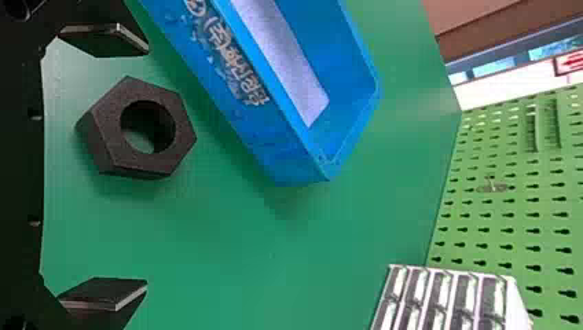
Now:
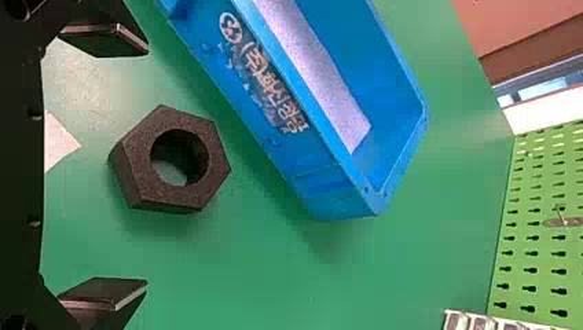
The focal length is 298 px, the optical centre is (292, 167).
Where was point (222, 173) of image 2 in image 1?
[188, 142]
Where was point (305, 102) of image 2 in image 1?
[265, 75]
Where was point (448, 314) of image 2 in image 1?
[392, 267]
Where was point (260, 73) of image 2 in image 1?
[224, 47]
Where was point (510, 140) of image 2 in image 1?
[457, 116]
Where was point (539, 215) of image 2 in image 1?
[474, 182]
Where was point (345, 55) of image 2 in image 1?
[307, 31]
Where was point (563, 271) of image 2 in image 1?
[486, 229]
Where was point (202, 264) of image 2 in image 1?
[172, 225]
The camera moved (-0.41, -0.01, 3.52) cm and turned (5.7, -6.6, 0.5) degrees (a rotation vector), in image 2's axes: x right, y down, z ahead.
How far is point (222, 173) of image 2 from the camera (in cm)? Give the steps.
In image 1: (188, 142)
Lens distortion: small
Without the rotation = (188, 142) rotated by (-5.7, 6.6, -0.5) degrees = (225, 173)
Shift in x = 225 - 222 = 3 px, too small to triangulate
Depth ≈ 27.5 cm
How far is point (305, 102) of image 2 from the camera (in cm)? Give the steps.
In image 1: (265, 75)
Lens distortion: small
Without the rotation = (265, 75) rotated by (-5.7, 6.6, -0.5) degrees = (299, 107)
Shift in x = 299 - 305 = -6 px, too small to triangulate
Depth ≈ 28.9 cm
